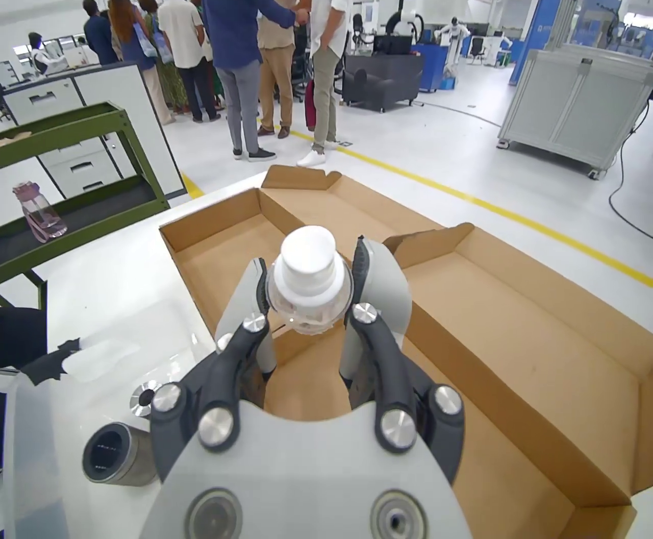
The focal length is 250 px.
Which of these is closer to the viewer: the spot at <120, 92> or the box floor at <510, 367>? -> The box floor at <510, 367>.
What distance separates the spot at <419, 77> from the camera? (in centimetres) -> About 299.5 cm.
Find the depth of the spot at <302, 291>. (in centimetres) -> About 9.3 cm.
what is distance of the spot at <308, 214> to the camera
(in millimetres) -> About 457 mm.
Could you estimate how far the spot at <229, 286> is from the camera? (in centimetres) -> About 42.0 cm.
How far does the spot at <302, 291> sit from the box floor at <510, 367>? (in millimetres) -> About 278 mm.
